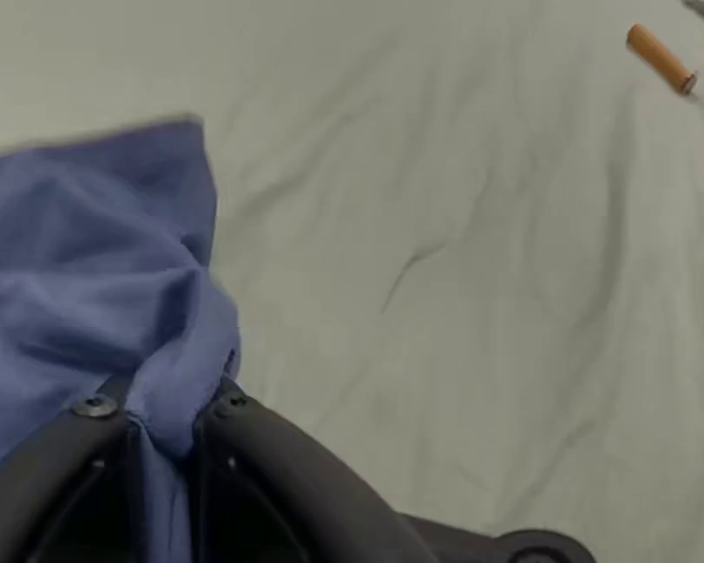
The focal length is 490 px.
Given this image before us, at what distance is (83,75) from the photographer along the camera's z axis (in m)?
0.217

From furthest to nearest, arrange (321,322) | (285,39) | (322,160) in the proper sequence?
(285,39), (322,160), (321,322)

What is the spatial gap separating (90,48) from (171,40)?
49mm

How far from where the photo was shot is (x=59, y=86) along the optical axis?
209 mm

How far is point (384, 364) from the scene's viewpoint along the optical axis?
0.168 metres

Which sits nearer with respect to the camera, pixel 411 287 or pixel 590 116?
pixel 411 287

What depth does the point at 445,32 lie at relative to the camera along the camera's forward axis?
0.307m

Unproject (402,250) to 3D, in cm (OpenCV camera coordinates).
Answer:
(2.0, -1.2, 19.6)

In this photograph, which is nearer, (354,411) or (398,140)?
(354,411)

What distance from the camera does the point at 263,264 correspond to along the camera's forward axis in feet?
0.582

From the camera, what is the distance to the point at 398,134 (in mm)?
234

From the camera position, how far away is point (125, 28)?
249mm

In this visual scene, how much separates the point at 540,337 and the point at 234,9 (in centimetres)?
26.0

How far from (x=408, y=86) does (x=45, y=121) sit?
194mm

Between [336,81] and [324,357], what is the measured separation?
0.508 feet

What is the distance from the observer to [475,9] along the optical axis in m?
0.341

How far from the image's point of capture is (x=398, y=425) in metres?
0.158

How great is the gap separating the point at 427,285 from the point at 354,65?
14.4cm

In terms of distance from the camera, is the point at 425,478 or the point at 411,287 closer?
the point at 425,478

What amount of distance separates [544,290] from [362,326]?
8.0cm

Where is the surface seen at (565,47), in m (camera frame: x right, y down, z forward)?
(0.174, -0.161, 0.335)

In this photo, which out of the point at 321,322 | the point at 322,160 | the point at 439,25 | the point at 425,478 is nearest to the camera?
the point at 425,478

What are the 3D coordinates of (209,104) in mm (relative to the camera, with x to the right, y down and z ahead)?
(-67, -86, 221)
